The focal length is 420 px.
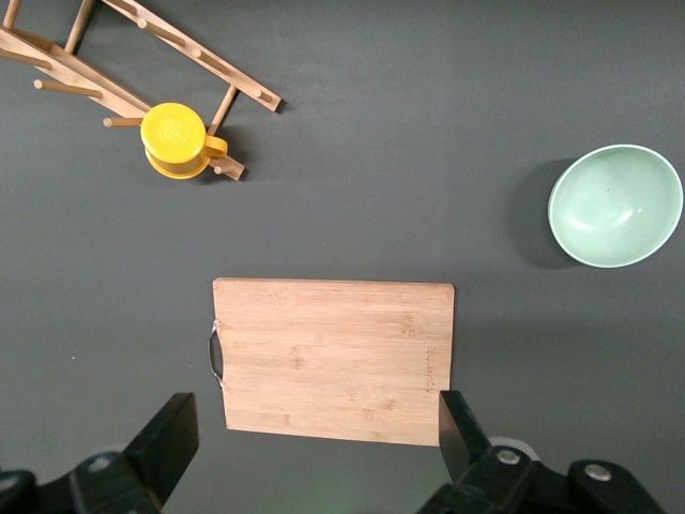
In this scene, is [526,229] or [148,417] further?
[148,417]

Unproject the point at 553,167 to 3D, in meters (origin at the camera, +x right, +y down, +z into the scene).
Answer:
(0.252, -0.113, 0.499)

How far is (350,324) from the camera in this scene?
0.56 meters

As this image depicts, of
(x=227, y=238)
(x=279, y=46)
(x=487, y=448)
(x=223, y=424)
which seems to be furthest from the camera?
(x=223, y=424)

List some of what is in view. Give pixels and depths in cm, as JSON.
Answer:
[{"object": "wooden cutting board", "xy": [333, 359], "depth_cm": 58.1}]

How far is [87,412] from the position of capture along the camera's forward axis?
2.221 feet

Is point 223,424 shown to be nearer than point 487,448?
No

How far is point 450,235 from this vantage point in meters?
0.53

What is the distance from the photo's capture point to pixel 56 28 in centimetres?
54.3

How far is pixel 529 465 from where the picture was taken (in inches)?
4.03

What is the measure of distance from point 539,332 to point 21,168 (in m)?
0.76

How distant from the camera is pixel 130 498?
8.5cm

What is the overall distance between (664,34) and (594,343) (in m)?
0.37

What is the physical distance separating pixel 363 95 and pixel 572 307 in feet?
1.24

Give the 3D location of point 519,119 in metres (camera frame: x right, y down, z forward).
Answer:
(0.207, -0.169, 0.492)

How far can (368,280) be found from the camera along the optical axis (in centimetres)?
56.1

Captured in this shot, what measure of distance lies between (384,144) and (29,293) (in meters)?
0.59

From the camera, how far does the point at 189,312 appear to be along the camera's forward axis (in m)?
0.61
